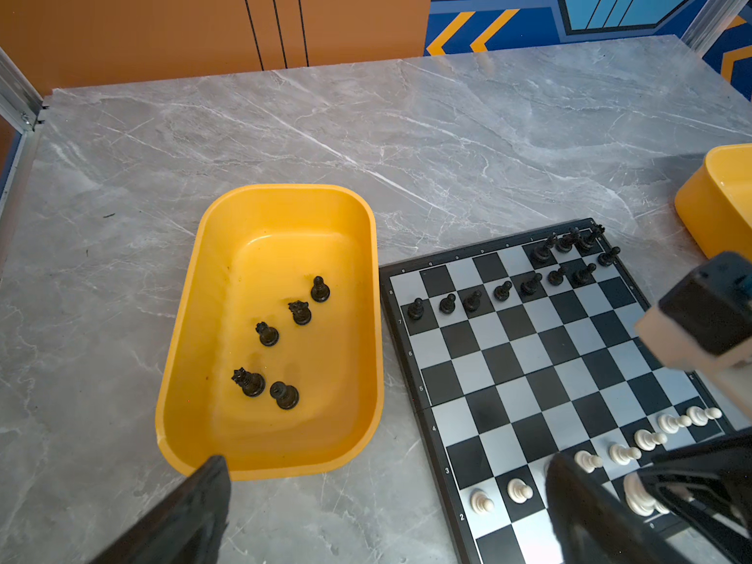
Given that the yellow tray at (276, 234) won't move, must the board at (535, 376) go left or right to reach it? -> left
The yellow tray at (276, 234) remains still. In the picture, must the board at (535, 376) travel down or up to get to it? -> up
